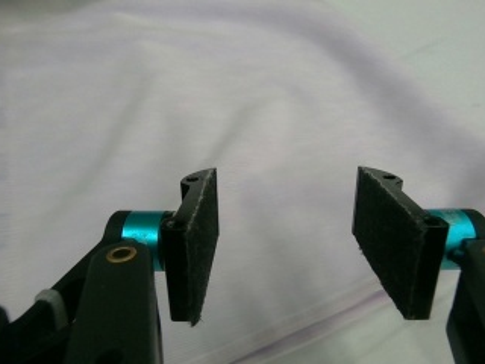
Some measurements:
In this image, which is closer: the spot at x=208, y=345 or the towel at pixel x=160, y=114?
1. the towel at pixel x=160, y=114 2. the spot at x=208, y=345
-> 2
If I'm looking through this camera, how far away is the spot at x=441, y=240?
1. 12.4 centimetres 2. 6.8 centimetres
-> 2
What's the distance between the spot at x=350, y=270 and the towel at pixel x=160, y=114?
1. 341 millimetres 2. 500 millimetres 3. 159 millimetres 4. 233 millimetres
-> 3
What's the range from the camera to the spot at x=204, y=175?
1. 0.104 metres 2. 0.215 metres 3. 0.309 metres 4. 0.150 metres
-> 1
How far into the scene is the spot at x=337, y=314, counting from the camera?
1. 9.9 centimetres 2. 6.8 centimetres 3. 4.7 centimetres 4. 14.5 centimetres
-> 4
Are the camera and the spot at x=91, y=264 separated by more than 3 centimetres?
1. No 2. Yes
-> 2
